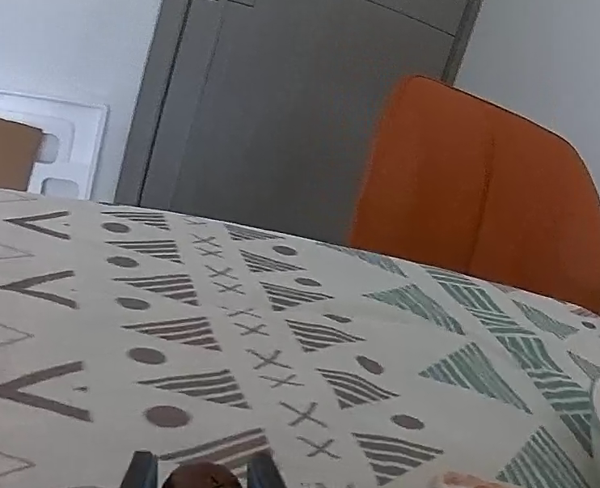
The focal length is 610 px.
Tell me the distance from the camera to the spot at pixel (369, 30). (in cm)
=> It's roughly 162 centimeters from the lens.
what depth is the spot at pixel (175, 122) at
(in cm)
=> Depth: 157 centimeters.
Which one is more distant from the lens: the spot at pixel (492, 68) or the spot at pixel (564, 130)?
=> The farther one is the spot at pixel (492, 68).
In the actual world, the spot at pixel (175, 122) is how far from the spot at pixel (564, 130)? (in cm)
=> Somewhere around 99 centimeters.
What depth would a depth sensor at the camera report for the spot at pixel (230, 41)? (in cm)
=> Close to 152 centimeters.
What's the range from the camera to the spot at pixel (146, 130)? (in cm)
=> 156 centimeters from the camera.
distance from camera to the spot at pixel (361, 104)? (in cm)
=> Maybe 170 centimeters.
